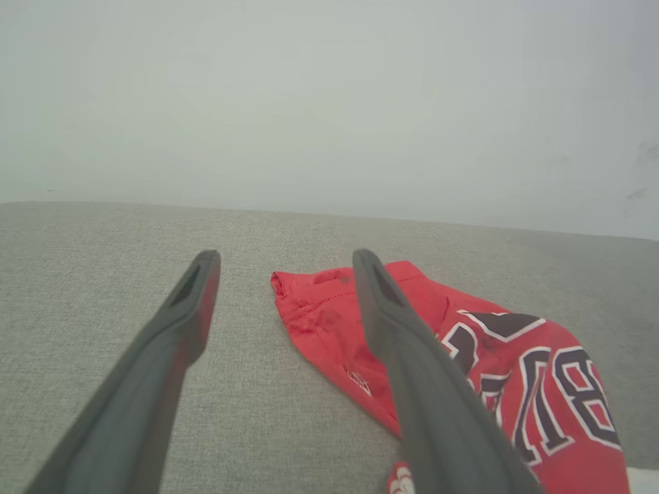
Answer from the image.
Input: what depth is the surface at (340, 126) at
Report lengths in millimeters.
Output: Roughly 549 millimeters from the viewpoint.
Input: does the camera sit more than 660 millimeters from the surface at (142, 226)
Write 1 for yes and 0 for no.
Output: 0
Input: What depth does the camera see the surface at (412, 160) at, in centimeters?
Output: Approximately 60.0 centimeters.
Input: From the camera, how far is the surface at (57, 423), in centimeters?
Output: Roughly 17.1 centimeters from the viewpoint.
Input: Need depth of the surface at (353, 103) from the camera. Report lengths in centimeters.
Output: Approximately 53.2 centimeters.
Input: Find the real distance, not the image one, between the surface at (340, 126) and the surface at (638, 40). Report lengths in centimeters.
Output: Roughly 50.9 centimeters.
